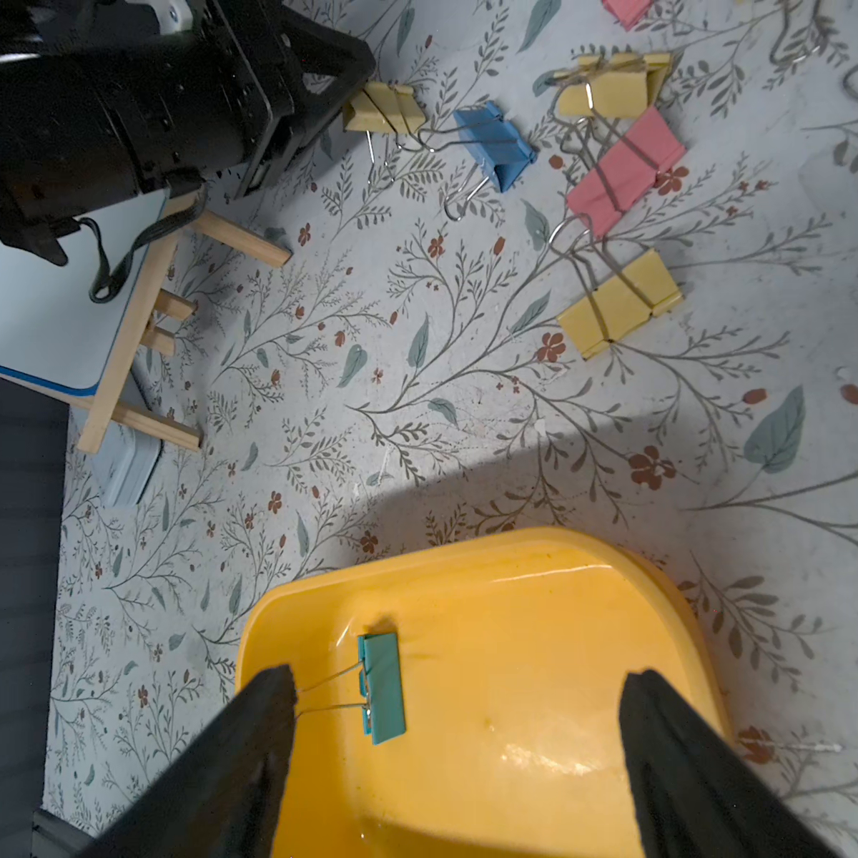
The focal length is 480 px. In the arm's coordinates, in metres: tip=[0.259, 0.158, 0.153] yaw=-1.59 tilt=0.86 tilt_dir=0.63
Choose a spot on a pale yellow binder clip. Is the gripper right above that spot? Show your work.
Pale yellow binder clip: at (383, 107)
Going straight down, the gripper lands at: (656, 598)
Offset right in the image ≈ -0.140 m
Offset up in the image ≈ 0.273 m
Image right, in the arm's axes = (cos(yaw), sin(yaw)) = (cos(-1.59), sin(-1.59)) = (-0.019, -1.000)
Image up, in the arm's axes = (-sin(yaw), cos(yaw)) = (1.000, -0.019)
Move = offset right * image right + offset up * image up = -0.140 * (-0.019, -1.000) + 0.273 * (1.000, -0.019) = (0.276, 0.135) m
New position = tip + move = (0.259, 0.158) + (0.276, 0.135) = (0.535, 0.293) m
Length of the move = sqrt(0.276^2 + 0.135^2) = 0.307 m
Lined up (within 0.02 m)? 0.307 >= 0.02, so no
